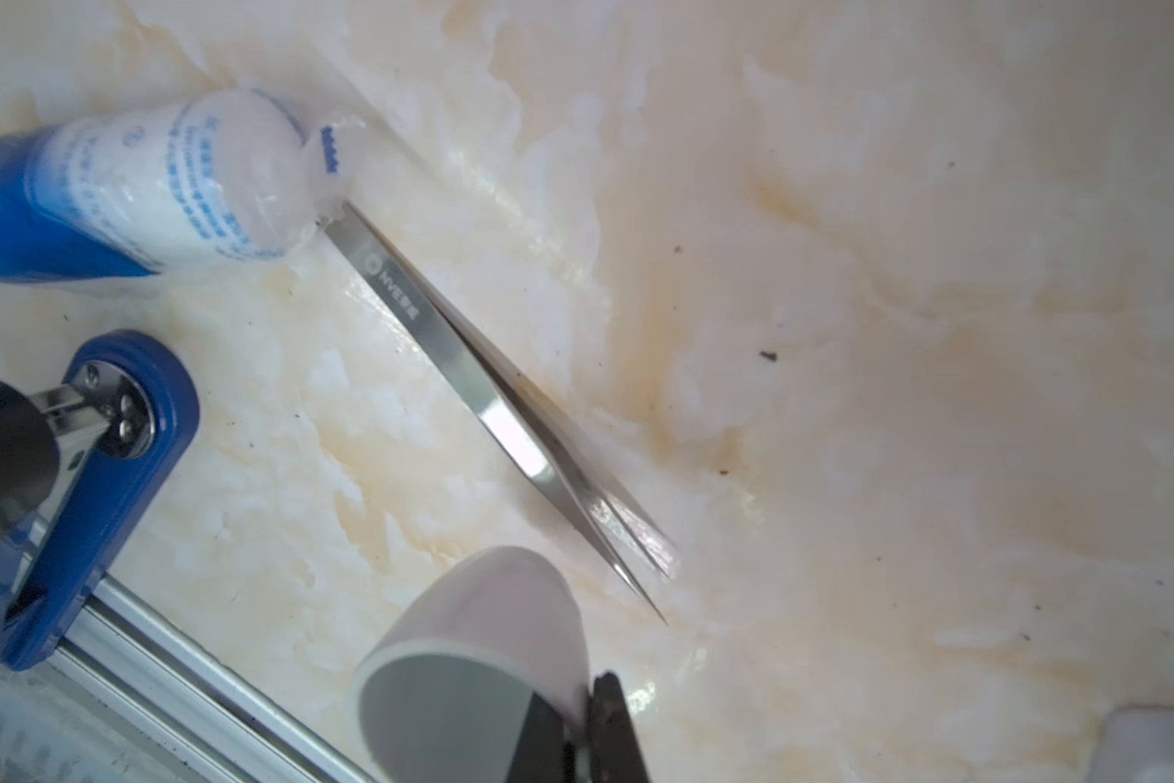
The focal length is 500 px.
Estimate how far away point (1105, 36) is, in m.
0.095
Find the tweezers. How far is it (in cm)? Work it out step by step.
Location: (480, 390)
Edge pixels: (486, 428), (536, 386)
Apparent span = √((536 - 486)² + (428 - 386)²) = 65 px
True span ≈ 1.7 cm
Distance = focal length · true span / apparent span = 500 · 1.7 / 65 = 13.1 cm
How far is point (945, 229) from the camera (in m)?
0.110
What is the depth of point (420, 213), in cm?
12.5
